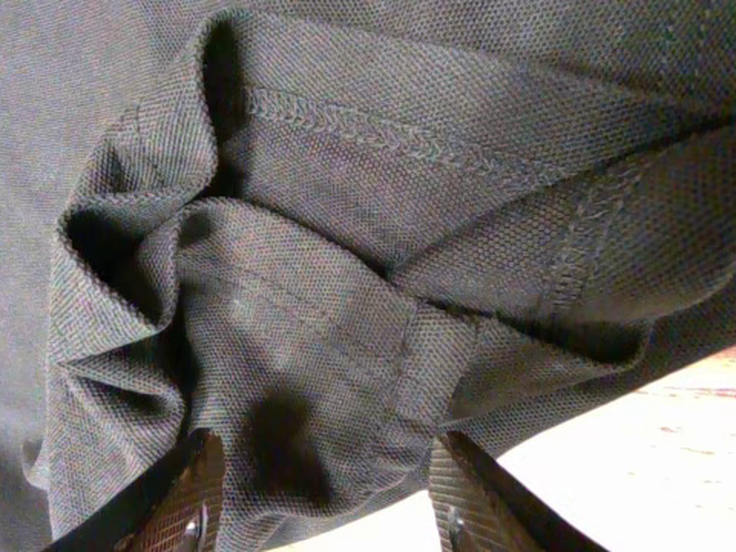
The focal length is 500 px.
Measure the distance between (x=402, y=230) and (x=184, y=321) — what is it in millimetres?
57

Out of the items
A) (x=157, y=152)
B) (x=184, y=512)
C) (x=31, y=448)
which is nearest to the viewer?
(x=184, y=512)

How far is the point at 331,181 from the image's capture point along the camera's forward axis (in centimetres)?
10.6

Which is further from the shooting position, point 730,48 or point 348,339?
point 348,339

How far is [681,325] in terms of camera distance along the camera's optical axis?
9.5 cm

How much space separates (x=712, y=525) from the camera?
0.362 feet

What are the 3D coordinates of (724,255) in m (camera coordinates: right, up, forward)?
(0.048, 0.003, 0.071)

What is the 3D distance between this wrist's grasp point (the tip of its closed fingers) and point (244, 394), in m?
0.028

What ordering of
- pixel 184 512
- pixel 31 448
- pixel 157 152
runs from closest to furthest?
pixel 184 512, pixel 157 152, pixel 31 448

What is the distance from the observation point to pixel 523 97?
89 mm

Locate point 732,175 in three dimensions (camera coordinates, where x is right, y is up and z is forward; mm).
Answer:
(48, 13, 70)

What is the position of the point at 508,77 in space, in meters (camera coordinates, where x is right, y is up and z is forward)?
(0.024, 0.035, 0.089)

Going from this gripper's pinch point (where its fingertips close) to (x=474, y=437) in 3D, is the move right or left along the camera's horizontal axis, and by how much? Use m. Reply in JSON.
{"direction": "right", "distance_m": 0.032}

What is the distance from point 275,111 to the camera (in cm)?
10.3

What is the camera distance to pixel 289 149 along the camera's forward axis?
0.106 m

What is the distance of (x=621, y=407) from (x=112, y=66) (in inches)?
5.98

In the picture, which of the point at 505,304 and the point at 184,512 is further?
the point at 505,304

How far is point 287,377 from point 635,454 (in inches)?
3.05

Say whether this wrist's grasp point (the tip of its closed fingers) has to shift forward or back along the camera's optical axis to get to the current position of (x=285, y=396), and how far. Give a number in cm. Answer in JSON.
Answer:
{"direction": "forward", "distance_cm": 1.9}

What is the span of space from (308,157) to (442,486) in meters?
0.070

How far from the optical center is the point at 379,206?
0.104 m

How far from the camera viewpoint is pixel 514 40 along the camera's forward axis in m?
0.093

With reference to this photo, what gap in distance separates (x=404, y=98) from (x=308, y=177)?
26 millimetres

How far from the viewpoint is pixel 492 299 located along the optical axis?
0.094 meters

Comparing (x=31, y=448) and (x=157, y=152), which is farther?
(x=31, y=448)

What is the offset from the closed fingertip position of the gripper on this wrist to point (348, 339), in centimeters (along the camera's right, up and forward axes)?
(0.4, 2.1, 1.5)
